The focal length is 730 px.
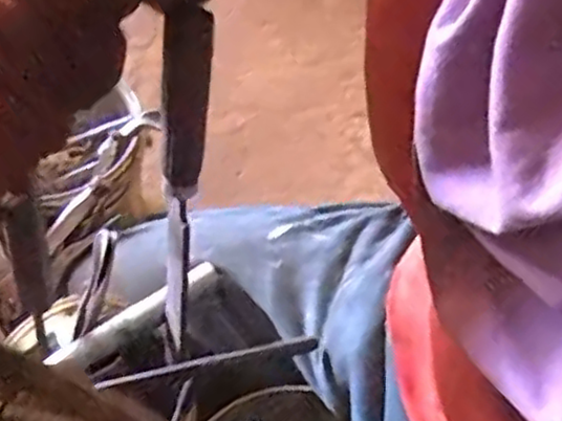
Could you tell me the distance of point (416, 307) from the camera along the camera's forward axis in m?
0.473

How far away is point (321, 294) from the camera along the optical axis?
55.5 cm

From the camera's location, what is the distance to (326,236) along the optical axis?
1.909 feet

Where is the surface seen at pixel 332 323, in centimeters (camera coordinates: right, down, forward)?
(3.5, 7.9, 51.8)

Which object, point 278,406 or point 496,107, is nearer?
point 496,107

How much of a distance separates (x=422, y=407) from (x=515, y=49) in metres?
0.260

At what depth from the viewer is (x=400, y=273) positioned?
20.03 inches

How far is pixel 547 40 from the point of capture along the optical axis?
0.767 feet

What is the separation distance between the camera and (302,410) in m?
0.557

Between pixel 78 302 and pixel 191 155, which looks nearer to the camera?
pixel 191 155

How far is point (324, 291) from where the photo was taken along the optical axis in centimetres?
55.6

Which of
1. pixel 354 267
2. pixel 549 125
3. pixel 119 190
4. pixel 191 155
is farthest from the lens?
pixel 119 190

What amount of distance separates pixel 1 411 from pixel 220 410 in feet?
0.744

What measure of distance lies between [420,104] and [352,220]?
30.0 centimetres

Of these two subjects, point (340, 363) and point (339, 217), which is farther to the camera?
point (339, 217)

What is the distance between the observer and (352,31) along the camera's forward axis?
3.464 feet

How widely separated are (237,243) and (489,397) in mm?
247

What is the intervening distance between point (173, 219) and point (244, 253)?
0.117m

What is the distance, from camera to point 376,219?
57.8 centimetres

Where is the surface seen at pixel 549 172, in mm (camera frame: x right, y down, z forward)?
(83, -12, 240)

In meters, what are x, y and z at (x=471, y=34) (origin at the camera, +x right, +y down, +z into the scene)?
(0.061, -0.057, 0.249)

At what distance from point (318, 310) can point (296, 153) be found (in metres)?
0.417

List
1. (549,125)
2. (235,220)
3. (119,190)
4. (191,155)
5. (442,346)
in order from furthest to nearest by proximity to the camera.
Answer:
(119,190) > (235,220) > (191,155) > (442,346) > (549,125)
